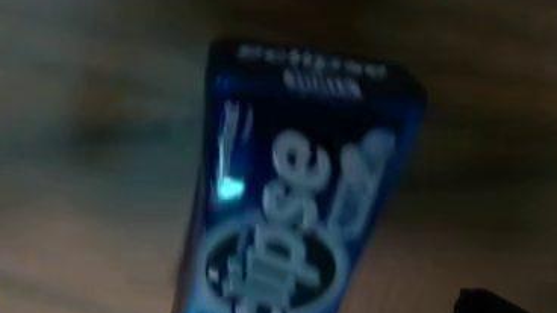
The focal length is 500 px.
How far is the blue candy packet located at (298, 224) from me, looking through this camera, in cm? 9.4 cm.
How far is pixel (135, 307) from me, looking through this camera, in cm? 14.0 cm.
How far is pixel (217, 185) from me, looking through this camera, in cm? 9.0 cm.
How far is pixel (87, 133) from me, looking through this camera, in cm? 11.1 cm.
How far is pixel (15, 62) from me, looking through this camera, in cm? 10.1 cm.
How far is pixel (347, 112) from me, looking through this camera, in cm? 8.3 cm.
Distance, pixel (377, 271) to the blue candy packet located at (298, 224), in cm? 5.1 cm.
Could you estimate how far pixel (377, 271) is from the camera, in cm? 13.6 cm.
